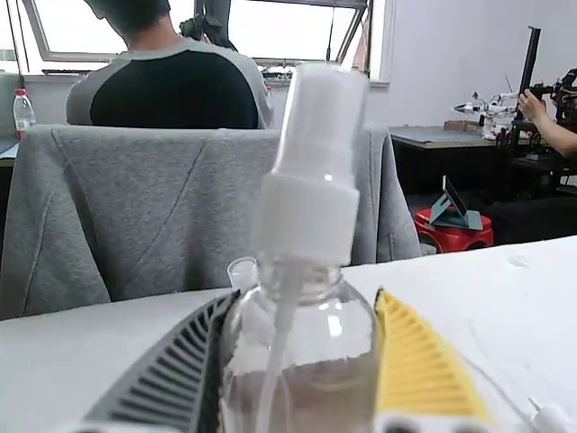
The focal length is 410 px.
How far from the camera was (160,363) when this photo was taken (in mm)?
113

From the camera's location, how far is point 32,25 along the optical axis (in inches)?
76.90

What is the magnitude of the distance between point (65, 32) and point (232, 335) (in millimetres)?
2365

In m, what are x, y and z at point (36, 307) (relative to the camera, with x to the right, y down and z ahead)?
(-0.315, 0.112, 0.501)

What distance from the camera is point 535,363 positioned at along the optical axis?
13.95 inches

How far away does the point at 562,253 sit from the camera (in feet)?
1.773

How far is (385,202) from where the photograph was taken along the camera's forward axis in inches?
22.59

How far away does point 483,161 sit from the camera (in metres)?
1.905

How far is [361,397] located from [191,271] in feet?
1.418

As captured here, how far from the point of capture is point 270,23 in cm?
227.3

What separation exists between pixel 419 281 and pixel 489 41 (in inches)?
100.47

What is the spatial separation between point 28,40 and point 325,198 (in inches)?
94.46

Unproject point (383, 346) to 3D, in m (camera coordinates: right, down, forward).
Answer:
(0.028, 0.041, 0.127)

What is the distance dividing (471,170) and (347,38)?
1083mm

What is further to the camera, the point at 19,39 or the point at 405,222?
the point at 19,39

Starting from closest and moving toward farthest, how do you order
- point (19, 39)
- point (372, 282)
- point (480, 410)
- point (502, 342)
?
point (480, 410)
point (502, 342)
point (372, 282)
point (19, 39)

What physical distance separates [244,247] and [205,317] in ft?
1.297

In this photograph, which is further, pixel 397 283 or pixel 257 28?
pixel 257 28

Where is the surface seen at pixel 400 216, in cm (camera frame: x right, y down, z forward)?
(15.3, 0.2, 58.0)

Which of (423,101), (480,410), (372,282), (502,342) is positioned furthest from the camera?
(423,101)

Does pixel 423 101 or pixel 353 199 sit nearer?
pixel 353 199

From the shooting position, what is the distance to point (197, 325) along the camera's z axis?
13.0 cm

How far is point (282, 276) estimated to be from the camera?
4.82 inches
